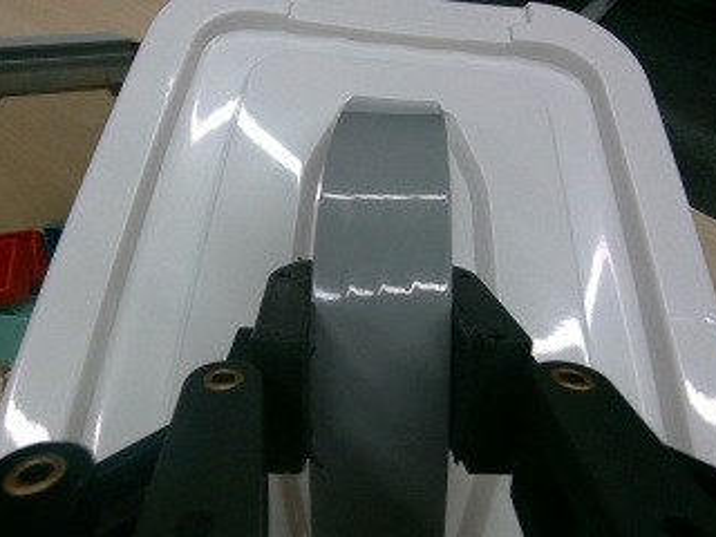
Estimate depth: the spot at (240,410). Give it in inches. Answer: 2in.
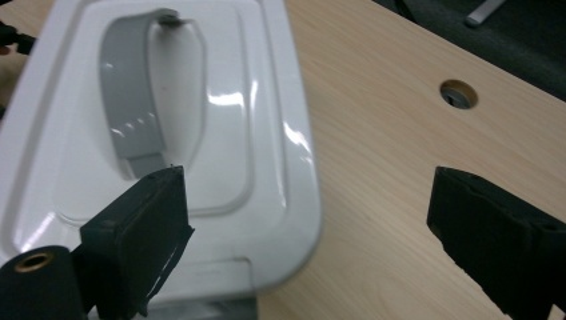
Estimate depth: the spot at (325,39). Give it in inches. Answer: 16in.
